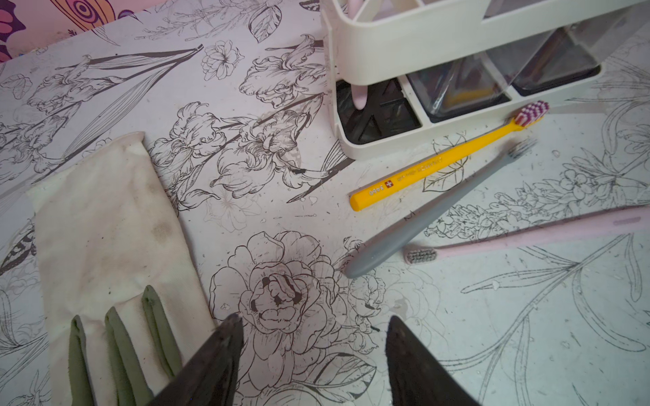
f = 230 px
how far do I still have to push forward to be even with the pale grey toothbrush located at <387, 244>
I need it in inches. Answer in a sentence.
Projected onto the approach axis, the distance from the fingertips to the pale grey toothbrush located at <387, 244> comes to 3.1 inches.
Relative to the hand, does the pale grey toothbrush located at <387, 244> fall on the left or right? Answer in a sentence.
To grasp the pale grey toothbrush located at <387, 244>, the jaws have to slide right.
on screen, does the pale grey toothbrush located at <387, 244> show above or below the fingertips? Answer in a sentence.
In the picture, the pale grey toothbrush located at <387, 244> is above the fingertips.
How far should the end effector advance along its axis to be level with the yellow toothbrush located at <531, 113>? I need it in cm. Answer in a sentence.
The yellow toothbrush located at <531, 113> lies ahead of the gripper tips, along the gripper axis, by 13.6 centimeters.
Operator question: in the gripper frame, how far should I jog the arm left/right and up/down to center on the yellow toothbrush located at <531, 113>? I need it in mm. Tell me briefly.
Go 181 millimeters to the right and 62 millimeters up.
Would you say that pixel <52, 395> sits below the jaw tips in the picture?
Yes.
